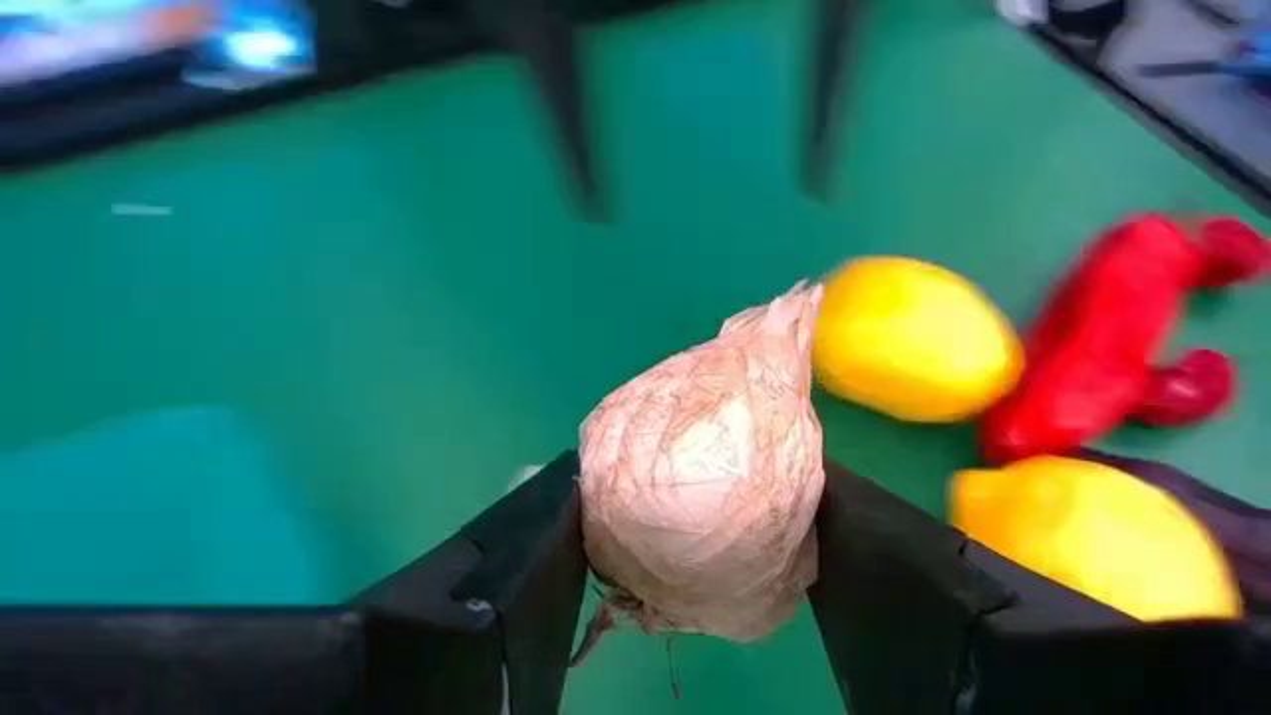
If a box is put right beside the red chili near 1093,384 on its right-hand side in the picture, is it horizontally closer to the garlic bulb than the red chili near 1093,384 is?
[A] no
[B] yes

A

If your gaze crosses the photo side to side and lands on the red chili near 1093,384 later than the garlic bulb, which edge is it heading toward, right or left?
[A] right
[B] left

A

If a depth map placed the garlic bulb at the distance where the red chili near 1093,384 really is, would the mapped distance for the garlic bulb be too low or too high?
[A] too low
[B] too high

B

